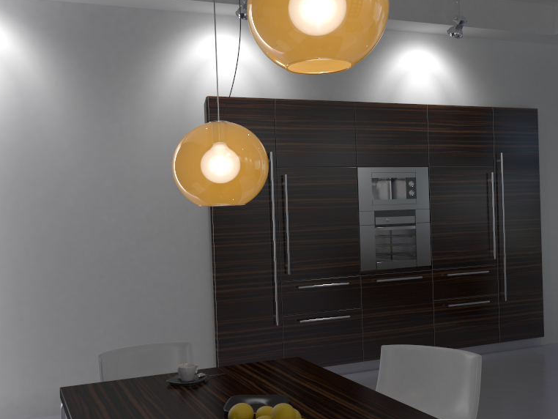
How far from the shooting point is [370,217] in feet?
19.8

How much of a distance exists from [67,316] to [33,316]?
25cm

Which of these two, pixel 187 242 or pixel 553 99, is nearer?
pixel 187 242

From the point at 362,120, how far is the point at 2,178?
123 inches

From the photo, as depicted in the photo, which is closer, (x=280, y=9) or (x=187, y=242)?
(x=280, y=9)

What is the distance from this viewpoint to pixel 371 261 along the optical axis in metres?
6.04

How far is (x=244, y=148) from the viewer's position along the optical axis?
228 centimetres

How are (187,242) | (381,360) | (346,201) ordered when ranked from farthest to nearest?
1. (346,201)
2. (187,242)
3. (381,360)

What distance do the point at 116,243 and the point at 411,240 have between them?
2.78 m

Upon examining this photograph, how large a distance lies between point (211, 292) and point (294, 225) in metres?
0.94

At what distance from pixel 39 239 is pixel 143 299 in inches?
37.3

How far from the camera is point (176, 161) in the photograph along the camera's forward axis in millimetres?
2311

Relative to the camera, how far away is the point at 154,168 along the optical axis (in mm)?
5312

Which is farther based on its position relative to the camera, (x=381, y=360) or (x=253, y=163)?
(x=381, y=360)

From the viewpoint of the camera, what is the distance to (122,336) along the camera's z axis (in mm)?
5175

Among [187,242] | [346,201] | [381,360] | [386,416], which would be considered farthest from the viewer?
[346,201]

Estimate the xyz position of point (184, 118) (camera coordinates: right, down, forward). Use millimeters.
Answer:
(-790, -758, 5421)

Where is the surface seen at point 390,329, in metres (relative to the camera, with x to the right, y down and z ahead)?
(1.05, 1.13, 6.10)

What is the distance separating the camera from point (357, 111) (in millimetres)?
6011

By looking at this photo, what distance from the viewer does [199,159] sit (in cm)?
224

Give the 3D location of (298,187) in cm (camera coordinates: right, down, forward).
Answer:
(17, -19, 576)

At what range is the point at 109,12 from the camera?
5197 mm

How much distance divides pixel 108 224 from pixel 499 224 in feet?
12.8
